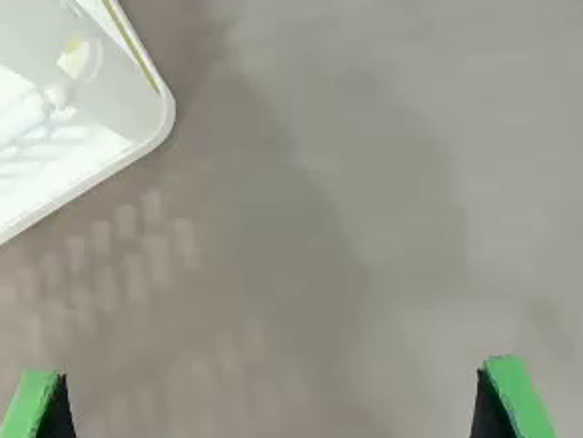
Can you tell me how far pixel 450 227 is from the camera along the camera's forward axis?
9.84 inches

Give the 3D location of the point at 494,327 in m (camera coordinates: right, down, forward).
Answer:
(0.071, 0.038, 0.246)

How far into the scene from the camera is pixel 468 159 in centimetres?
25.1

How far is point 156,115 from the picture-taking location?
0.248 metres

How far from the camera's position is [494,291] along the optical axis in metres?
0.247

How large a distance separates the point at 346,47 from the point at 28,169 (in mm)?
120

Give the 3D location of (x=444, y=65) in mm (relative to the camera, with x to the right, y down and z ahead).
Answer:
(55, -55, 254)

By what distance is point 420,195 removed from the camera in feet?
0.826

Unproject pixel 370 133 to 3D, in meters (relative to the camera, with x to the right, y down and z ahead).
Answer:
(0.028, -0.030, 0.255)

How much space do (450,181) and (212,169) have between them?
0.085 m

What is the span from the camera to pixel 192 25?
0.264m

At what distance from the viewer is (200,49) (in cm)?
26.3

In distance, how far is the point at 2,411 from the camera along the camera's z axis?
25.9 centimetres

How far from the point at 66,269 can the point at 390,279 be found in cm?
11.8

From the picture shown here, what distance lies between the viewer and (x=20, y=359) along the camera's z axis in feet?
0.854

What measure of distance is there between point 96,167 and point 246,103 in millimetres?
59

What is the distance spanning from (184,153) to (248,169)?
0.024 metres

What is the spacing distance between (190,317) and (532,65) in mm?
153
